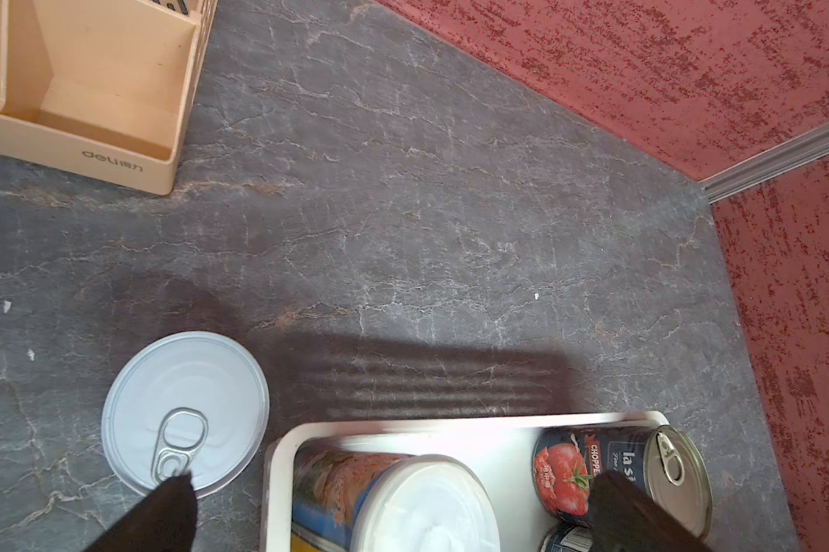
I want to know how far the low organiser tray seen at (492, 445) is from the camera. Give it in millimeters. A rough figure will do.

355 millimetres

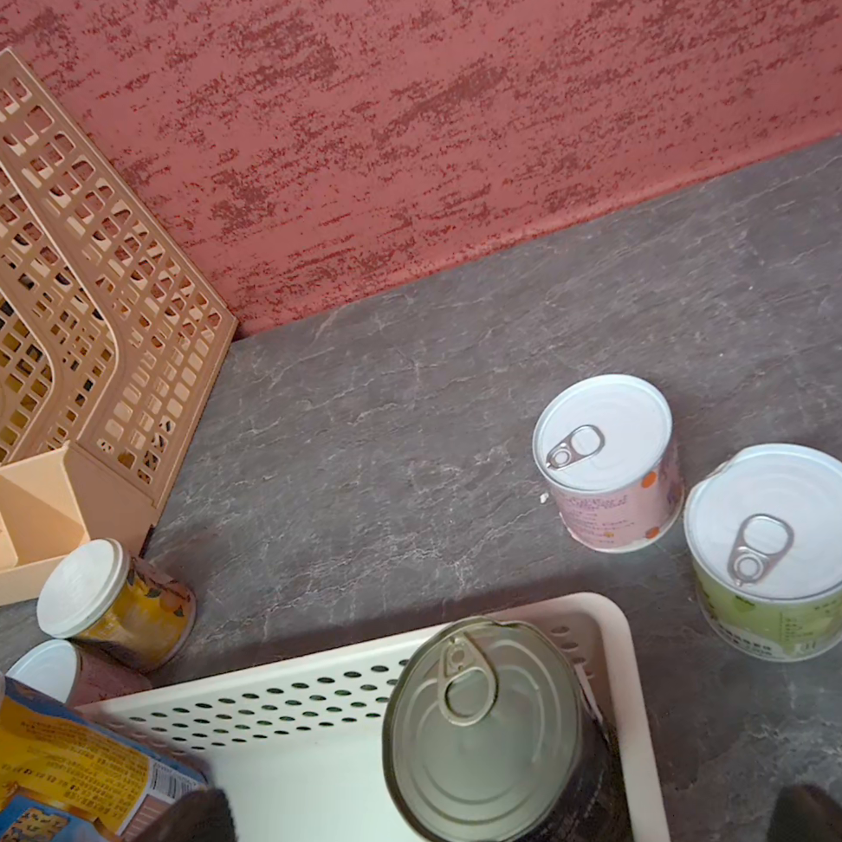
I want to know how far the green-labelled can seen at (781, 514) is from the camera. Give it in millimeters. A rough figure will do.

254 millimetres

